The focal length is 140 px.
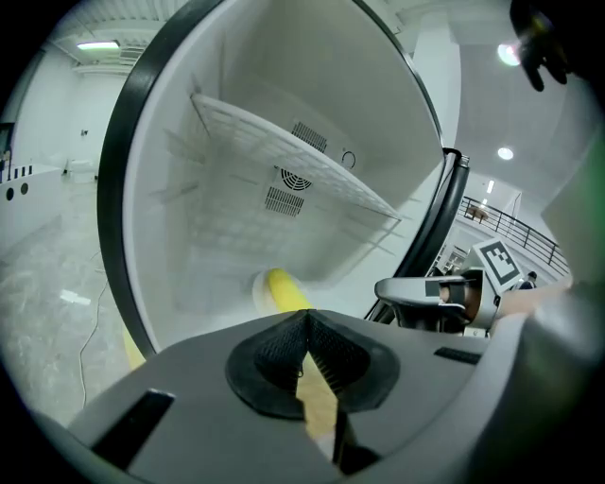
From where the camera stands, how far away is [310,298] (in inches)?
13.18

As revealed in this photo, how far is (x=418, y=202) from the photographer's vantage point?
0.802 feet

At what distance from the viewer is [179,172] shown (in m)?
0.101

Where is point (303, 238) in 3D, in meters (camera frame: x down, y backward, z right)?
(-0.009, -0.389, -0.001)

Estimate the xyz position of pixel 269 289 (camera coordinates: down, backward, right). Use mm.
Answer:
(102, -291, -73)

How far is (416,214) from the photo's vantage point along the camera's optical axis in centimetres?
24.6

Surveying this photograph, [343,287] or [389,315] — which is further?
[343,287]

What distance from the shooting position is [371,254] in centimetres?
31.9

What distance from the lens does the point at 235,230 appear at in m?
0.291

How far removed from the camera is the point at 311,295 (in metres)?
0.346

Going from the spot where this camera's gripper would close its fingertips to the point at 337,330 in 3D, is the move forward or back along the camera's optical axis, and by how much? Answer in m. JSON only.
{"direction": "back", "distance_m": 0.035}

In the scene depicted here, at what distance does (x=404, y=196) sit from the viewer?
0.881 ft

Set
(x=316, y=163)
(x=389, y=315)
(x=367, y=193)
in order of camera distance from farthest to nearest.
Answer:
(x=389, y=315), (x=367, y=193), (x=316, y=163)

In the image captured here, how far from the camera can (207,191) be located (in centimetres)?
23.0

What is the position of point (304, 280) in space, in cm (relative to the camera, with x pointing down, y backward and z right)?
(10.9, -39.8, 0.2)

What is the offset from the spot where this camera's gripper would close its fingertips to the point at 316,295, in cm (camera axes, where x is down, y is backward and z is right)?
(8.4, -24.3, 2.3)

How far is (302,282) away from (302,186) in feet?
0.814

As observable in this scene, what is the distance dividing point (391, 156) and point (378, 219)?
163 millimetres

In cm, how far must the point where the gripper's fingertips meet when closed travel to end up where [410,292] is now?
11.6

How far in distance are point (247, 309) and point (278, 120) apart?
0.362 m

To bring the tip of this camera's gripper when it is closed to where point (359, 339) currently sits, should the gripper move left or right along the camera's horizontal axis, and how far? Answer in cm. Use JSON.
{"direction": "right", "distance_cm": 2.1}

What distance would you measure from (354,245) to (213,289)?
0.335 m

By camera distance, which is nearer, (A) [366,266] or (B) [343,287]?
(A) [366,266]

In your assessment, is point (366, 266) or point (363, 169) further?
point (363, 169)

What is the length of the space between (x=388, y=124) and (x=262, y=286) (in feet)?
1.385

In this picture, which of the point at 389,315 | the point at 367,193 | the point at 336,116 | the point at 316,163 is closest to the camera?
the point at 316,163

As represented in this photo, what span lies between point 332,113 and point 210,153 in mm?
261
